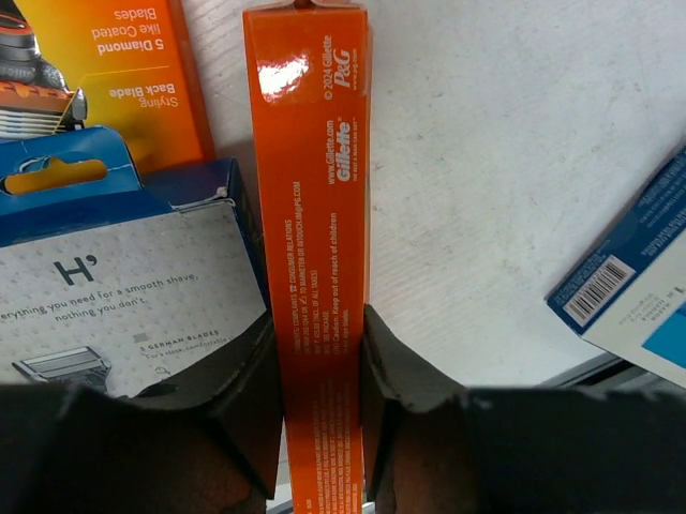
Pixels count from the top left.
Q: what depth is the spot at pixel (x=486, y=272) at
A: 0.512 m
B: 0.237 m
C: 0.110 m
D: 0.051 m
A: B: 0.237 m
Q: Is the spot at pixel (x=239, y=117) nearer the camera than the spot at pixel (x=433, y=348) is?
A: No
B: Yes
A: B: Yes
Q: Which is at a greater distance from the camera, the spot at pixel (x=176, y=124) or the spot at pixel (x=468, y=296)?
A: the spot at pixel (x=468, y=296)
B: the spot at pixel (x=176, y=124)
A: A: the spot at pixel (x=468, y=296)
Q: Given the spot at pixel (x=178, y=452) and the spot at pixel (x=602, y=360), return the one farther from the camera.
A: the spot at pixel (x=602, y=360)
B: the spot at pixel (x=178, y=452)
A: A: the spot at pixel (x=602, y=360)
